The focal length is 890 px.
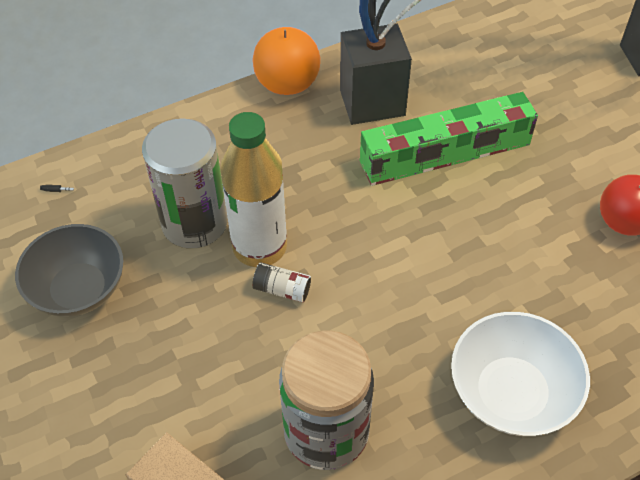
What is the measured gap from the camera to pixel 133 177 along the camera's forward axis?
3.044 ft

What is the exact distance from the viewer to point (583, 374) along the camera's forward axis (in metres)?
0.76

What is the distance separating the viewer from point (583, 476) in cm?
74.0

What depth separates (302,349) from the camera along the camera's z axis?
677 mm

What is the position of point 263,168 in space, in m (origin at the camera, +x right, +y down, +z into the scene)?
(-0.048, -0.061, 0.757)

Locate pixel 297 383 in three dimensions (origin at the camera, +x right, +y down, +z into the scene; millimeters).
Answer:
(-17, 106, 661)

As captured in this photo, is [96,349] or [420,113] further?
[420,113]

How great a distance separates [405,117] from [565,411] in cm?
37.5

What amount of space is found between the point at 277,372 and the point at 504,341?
205 mm

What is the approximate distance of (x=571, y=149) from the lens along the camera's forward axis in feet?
3.10

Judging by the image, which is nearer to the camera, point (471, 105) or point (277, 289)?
point (277, 289)

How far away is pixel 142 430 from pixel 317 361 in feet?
0.63

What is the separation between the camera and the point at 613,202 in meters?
0.85

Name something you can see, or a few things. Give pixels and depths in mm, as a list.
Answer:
- jar (326, 399): 653 mm
- can (186, 182): 788 mm

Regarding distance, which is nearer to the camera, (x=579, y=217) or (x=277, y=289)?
(x=277, y=289)

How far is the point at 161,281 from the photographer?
854mm

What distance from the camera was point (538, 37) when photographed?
1046 mm

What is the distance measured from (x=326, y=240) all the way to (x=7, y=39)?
55.97 inches
